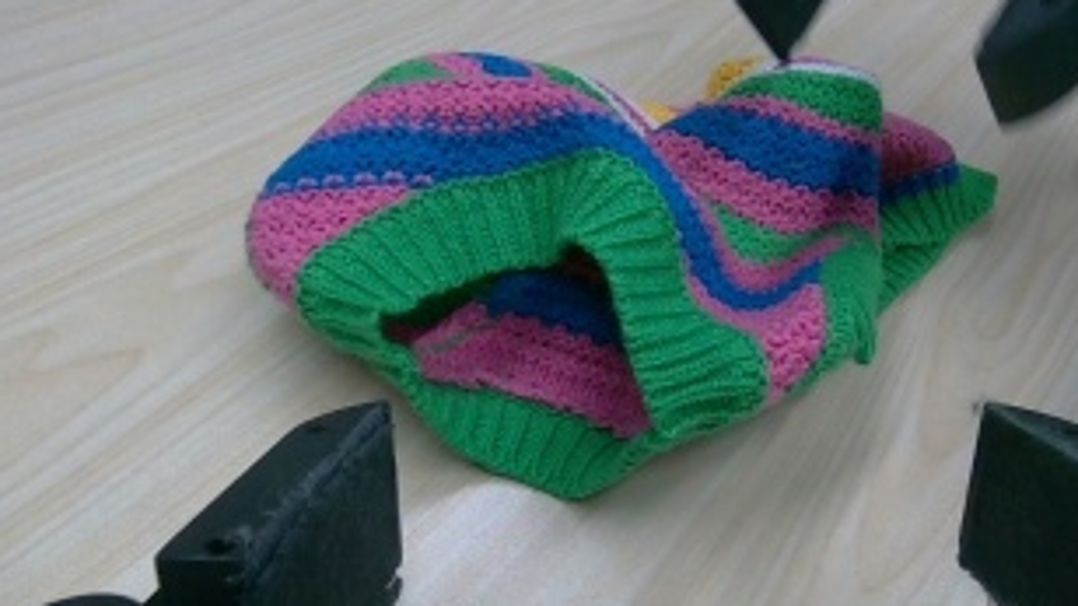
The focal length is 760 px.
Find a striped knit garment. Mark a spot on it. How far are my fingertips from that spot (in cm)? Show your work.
Where the fingertips would meet: at (680, 450), depth ≈ 11.4 cm
Striped knit garment: at (551, 250), depth ≈ 16.1 cm
Forward = object depth - fingertip depth = 16.1 - 11.4 = 4.7 cm
Right of the fingertips ≈ -2.3 cm
Down from the fingertips ≈ -3.9 cm
Distance = sqrt(forward^2 + right^2 + down^2) = sqrt(4.7^2 + (-2.3)^2 + (-3.9)^2) = 6.5 cm
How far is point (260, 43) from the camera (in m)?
0.278
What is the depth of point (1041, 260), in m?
0.241
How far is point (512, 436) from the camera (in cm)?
16.9
